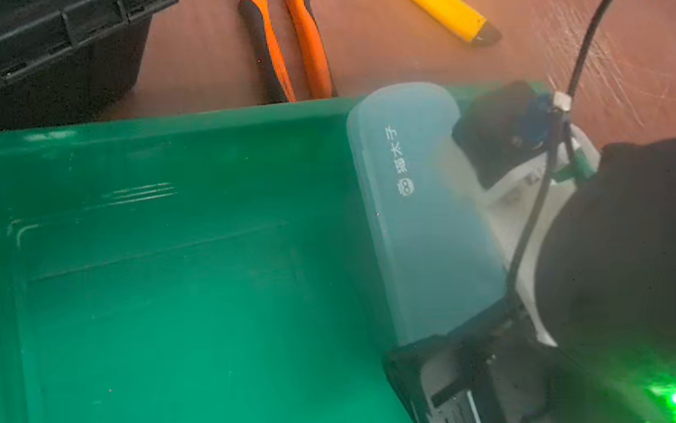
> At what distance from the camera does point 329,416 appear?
The depth is 31.5 centimeters.
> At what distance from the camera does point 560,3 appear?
The depth is 57.9 centimeters.
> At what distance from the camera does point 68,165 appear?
The depth is 27.7 centimeters.
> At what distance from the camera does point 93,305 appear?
The depth is 29.5 centimeters.
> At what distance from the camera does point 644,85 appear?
The depth is 57.2 centimeters.
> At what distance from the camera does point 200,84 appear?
The depth is 37.6 centimeters.
